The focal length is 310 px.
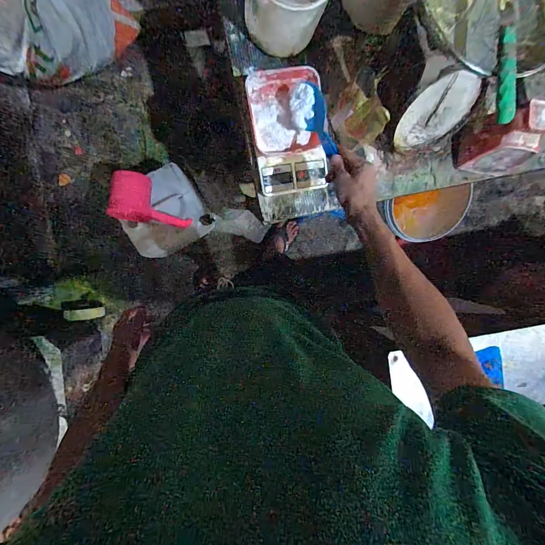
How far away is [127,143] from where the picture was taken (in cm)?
134.2

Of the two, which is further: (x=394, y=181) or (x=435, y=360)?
(x=394, y=181)

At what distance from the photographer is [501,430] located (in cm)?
26.4

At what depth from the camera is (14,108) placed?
1119 millimetres

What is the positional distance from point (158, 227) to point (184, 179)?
193 mm

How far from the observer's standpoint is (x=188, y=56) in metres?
1.218

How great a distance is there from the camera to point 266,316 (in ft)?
2.170

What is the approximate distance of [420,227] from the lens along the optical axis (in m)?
1.161

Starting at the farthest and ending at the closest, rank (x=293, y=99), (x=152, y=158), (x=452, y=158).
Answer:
1. (x=152, y=158)
2. (x=452, y=158)
3. (x=293, y=99)

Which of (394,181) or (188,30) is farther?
(188,30)

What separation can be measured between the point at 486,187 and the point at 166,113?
1.443m

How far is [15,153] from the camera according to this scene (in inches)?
45.38

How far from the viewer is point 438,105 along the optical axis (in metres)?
0.607

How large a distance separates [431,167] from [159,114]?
1.113 metres

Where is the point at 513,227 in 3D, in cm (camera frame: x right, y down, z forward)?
(108.3, -20.4, 139.1)

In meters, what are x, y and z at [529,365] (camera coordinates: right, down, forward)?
(0.566, 0.204, 0.676)

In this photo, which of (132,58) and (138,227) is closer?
(138,227)

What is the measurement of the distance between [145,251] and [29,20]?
62.4cm

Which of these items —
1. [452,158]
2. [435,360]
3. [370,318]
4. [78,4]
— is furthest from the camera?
[78,4]

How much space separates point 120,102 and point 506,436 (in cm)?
155.2

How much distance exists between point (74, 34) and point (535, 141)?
1.227 meters

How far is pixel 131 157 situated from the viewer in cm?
136.3

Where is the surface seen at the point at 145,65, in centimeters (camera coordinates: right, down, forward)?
(-49.9, -80.9, 122.1)
